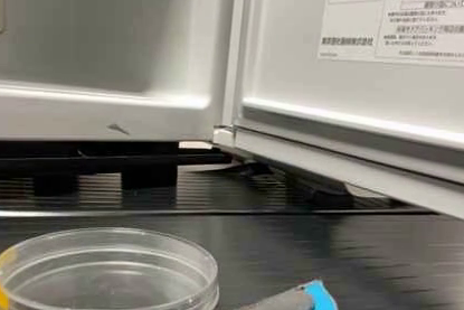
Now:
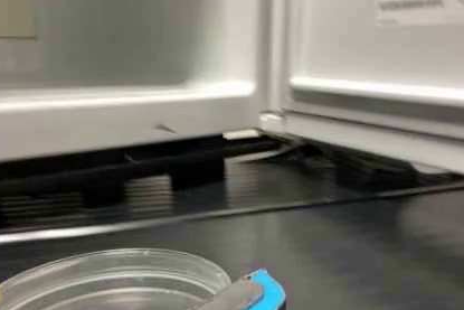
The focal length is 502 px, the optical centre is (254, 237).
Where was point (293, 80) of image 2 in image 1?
[246, 99]
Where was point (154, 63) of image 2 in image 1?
[117, 70]
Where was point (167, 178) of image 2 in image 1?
[118, 176]
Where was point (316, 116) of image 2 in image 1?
[265, 134]
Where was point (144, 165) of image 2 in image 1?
[98, 161]
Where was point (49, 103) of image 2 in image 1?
[11, 91]
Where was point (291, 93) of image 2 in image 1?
[243, 111]
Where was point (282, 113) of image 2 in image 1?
[234, 129]
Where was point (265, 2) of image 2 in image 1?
[227, 26]
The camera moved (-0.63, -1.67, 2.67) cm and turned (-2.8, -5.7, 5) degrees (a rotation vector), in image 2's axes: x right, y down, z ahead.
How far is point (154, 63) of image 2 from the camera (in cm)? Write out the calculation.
Match in image 1: (117, 70)
Lens distortion: small
With the camera's turn undone = (117, 70) rotated by (2.8, 5.7, -5) degrees = (153, 57)
Parallax in y = 57 - 63 = -6 px, too small to triangulate
Estimated depth: about 56.9 cm
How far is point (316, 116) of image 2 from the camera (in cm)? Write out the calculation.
Match in image 1: (265, 134)
Lens distortion: small
With the camera's turn undone = (265, 134) rotated by (2.8, 5.7, -5) degrees = (305, 105)
Parallax in x = 305 - 316 = -11 px
Pixels from centre = 305 - 254 = 51 px
Depth = (focal length * move right - pixels from centre * move ahead) / parallax = (502 * (-0.63) - 51 * 2.67) / (-11) = (-316.26 - 136.17) / (-11) = -452.43 / (-11) = 41.1 cm
